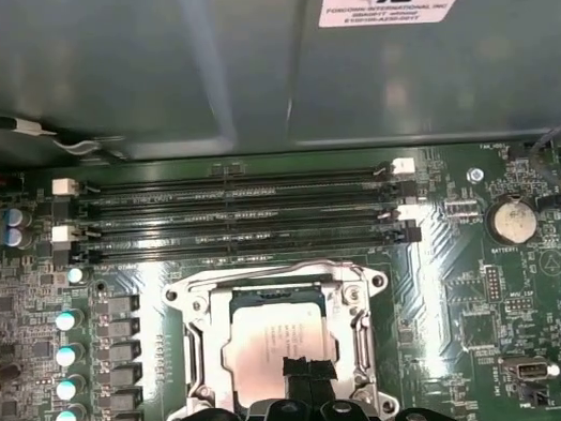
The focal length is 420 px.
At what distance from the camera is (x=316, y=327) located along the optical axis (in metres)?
0.19

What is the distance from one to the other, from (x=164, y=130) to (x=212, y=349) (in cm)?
9.7

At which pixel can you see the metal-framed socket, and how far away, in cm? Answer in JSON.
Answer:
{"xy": [190, 354], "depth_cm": 18.6}

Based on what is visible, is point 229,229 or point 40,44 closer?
point 40,44

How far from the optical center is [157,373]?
18.9 centimetres

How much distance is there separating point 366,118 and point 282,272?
7.8 cm

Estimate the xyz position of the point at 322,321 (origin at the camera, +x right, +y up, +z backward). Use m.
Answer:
(0.019, -0.049, -0.187)

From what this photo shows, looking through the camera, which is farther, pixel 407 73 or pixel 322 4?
pixel 407 73

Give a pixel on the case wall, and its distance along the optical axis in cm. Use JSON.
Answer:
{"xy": [156, 50], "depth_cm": 11.2}

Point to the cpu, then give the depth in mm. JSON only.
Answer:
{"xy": [271, 331], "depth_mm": 185}

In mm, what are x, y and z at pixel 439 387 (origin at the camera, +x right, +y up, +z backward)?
(73, -81, -192)

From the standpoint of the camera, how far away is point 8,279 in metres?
0.19

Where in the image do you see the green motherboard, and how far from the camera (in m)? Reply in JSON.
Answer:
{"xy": [455, 297], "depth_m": 0.197}

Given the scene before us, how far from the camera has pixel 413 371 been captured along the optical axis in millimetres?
192

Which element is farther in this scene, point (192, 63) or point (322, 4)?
point (192, 63)

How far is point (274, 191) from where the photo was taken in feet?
0.66

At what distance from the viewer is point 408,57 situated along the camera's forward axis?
4.77 inches

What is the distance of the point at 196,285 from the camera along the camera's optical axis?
0.19 meters

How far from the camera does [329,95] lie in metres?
0.15

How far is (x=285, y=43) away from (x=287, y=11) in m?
0.01

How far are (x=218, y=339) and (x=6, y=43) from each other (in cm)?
13.3
